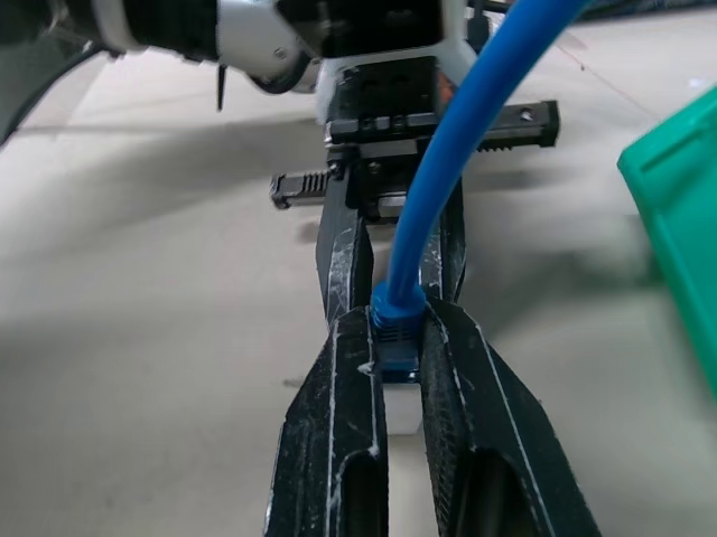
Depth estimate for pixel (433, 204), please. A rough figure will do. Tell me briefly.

About 68 mm.

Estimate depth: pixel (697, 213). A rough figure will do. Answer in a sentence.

I'd estimate 134 mm.

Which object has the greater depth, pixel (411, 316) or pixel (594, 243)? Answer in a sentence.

I'd go with pixel (594, 243).

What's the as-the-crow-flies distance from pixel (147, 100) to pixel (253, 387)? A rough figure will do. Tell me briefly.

About 253 mm.

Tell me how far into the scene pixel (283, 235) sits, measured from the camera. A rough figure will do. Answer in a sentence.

Its depth is about 189 mm.

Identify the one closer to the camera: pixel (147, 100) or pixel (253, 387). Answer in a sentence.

Pixel (253, 387) is nearer.

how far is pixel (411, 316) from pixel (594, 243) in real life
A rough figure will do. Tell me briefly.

Close to 117 mm.

